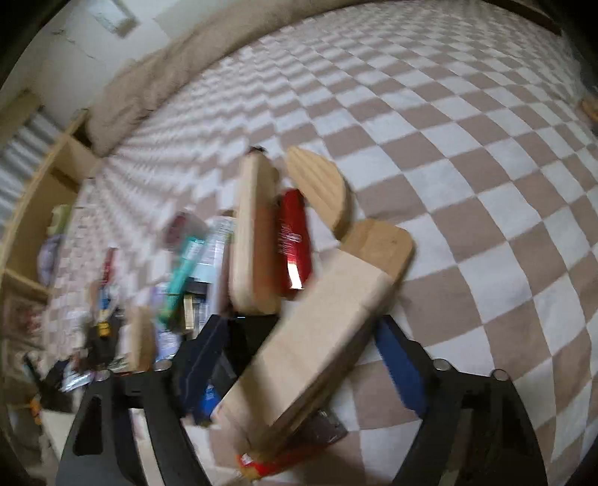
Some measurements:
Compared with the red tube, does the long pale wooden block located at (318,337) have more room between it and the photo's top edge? yes
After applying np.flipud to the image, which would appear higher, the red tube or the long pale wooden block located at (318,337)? the long pale wooden block
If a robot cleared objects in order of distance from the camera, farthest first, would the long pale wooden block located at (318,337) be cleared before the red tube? no
